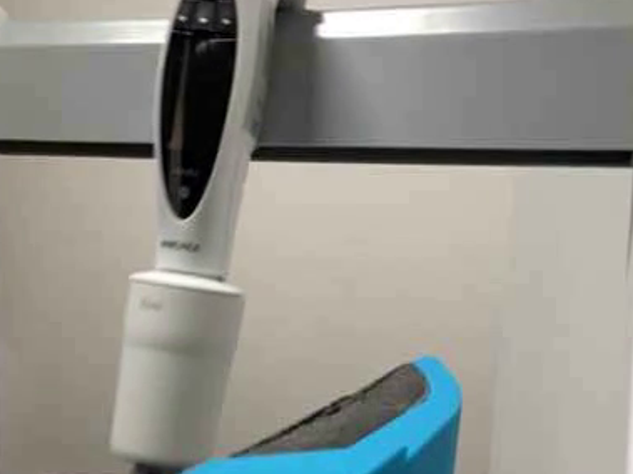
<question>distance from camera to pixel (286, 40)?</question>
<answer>That's 25.7 cm.</answer>
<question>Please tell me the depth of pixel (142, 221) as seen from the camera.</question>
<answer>Depth: 104.5 cm.</answer>
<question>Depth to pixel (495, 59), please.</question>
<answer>I'd estimate 23.5 cm.</answer>
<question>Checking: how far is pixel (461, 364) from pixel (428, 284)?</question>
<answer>Estimated: 11.5 cm.</answer>
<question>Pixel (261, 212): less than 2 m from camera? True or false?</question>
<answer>true</answer>
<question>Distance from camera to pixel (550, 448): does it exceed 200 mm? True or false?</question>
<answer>true</answer>
